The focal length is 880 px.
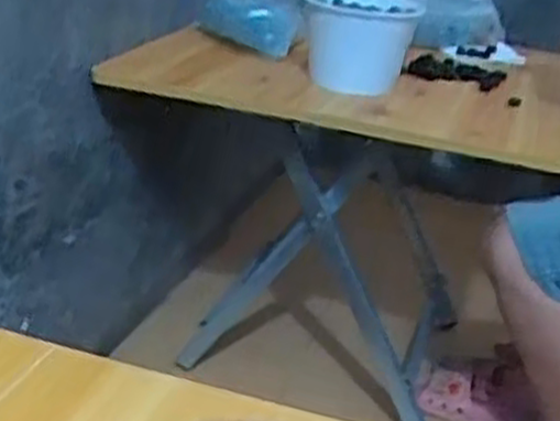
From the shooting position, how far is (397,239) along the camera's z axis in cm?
165.8

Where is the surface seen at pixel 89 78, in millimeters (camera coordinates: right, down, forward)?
(-265, -181, 1234)

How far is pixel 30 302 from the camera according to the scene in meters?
1.22

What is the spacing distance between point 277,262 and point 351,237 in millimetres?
220

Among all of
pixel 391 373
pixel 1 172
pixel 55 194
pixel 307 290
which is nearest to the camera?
pixel 1 172

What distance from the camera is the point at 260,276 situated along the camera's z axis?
1491 mm

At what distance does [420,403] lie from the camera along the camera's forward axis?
1.42 metres

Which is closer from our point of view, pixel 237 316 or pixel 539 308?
pixel 539 308

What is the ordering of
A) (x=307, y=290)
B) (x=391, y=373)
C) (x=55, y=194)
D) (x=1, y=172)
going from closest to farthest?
(x=1, y=172), (x=55, y=194), (x=391, y=373), (x=307, y=290)

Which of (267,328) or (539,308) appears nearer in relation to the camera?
(539,308)

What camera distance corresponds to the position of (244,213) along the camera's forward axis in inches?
59.76

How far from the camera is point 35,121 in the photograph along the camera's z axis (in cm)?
115.4

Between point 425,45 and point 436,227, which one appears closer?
point 425,45

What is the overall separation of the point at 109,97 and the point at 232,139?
0.19 metres

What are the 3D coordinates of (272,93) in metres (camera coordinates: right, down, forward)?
(-0.011, -0.156, 1.206)

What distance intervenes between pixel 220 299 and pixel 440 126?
55.6 cm

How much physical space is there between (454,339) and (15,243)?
102.6cm

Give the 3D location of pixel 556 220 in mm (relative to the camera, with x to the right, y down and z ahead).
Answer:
(360, 15, 1164)

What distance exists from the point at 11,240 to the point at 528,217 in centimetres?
68.1

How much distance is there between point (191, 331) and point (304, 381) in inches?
10.02

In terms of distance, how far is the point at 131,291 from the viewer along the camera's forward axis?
4.704 feet

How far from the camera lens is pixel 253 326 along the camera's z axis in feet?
5.18

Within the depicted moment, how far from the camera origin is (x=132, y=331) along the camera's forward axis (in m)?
1.48
